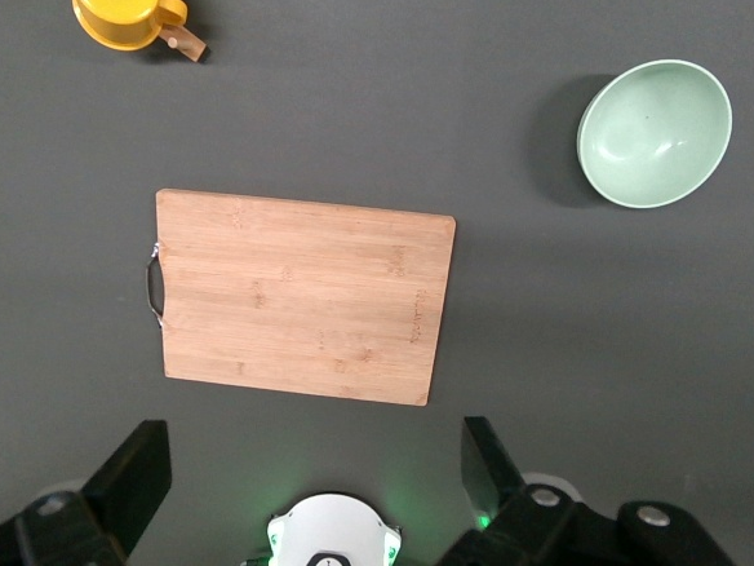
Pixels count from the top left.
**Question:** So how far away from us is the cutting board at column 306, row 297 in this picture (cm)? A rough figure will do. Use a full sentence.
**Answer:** From where the picture was taken, the cutting board at column 306, row 297 is about 58 centimetres away.

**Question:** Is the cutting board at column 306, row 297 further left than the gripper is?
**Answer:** yes

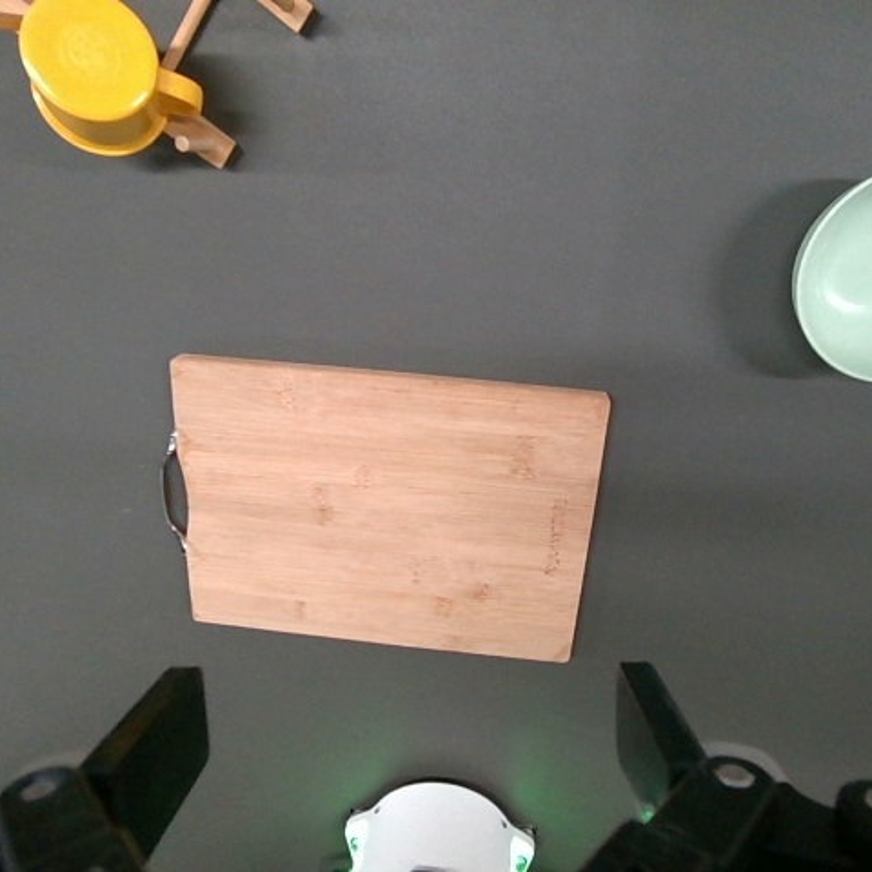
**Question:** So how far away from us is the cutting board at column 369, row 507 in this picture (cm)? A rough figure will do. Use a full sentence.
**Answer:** From where the picture was taken, the cutting board at column 369, row 507 is about 56 centimetres away.

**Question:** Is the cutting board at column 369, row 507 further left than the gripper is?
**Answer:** yes

